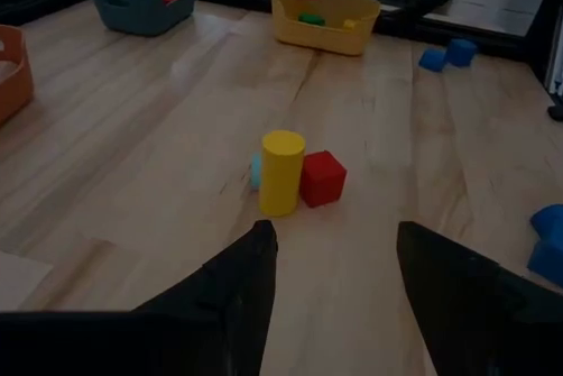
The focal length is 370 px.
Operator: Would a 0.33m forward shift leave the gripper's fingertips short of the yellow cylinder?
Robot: no
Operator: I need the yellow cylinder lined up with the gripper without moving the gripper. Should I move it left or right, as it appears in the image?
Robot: right
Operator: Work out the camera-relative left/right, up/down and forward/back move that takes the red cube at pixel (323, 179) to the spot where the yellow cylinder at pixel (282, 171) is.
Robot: left by 0.029m, up by 0.005m, back by 0.023m
